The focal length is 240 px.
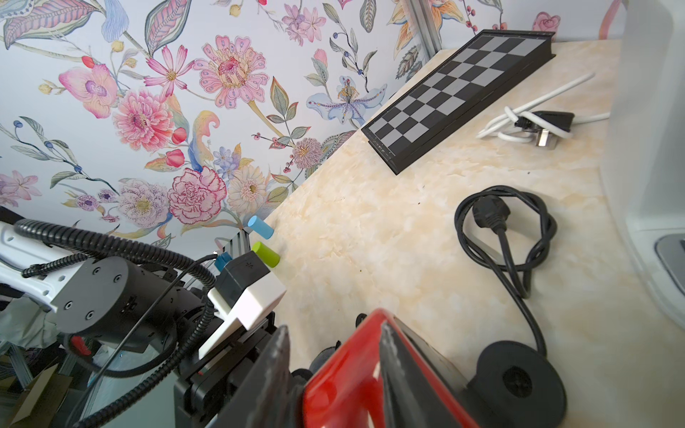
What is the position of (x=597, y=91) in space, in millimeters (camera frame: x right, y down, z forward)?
(353, -142, 321)

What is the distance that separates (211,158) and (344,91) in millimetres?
389

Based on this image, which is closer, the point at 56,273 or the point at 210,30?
the point at 56,273

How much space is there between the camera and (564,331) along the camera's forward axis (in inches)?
8.35

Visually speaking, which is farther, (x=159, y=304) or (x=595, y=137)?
(x=595, y=137)

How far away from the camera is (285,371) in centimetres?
8.6

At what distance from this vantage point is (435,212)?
0.36 m

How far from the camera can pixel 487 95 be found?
40.9cm

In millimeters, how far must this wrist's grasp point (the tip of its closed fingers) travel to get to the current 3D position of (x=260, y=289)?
104

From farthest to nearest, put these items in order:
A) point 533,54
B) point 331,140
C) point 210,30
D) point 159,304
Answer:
point 331,140 > point 210,30 > point 533,54 > point 159,304

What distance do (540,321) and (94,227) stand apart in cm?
83.8

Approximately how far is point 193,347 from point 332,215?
0.33 metres

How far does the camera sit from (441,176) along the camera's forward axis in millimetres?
393

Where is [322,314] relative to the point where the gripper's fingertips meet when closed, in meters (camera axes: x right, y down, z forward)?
(-0.020, 0.109, 0.278)

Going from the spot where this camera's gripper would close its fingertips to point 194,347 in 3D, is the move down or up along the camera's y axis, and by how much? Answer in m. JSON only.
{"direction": "down", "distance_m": 0.066}

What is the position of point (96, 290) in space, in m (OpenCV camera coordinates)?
(-0.185, 0.062, 0.185)

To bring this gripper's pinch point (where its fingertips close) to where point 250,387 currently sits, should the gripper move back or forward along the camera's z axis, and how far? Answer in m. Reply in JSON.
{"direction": "back", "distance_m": 0.032}

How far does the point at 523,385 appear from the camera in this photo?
0.648 ft

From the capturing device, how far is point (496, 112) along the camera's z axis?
0.40 metres

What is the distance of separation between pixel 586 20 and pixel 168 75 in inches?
30.38

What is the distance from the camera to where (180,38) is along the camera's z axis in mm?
490

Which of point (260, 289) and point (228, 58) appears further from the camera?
point (228, 58)

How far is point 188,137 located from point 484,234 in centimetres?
62.6

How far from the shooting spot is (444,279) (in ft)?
0.97

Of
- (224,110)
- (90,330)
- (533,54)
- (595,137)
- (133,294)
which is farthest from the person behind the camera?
(224,110)

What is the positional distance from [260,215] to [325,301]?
421 mm

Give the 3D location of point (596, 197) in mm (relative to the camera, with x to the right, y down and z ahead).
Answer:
(279, -8, 254)
